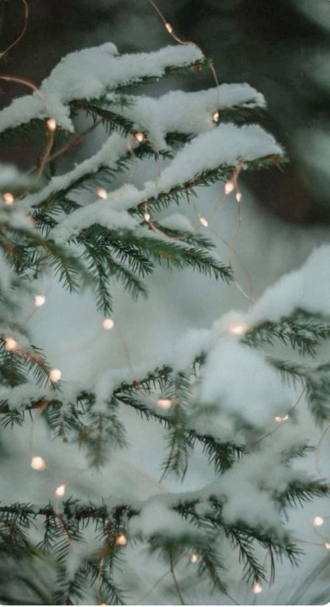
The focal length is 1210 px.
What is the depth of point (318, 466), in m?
1.143
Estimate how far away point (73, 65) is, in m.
1.143
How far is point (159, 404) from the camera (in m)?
1.130
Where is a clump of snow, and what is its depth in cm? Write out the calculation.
Location: (188, 109)
Opposite edges: (119, 113), (261, 94)
Apparent size = sqrt((261 - 119)**2 + (113 - 94)**2) = 143 px
Real size ~ 13.5 cm
Depth = focal length * real size / apparent size = 1210 * 13.5 / 143 = 114.2 cm
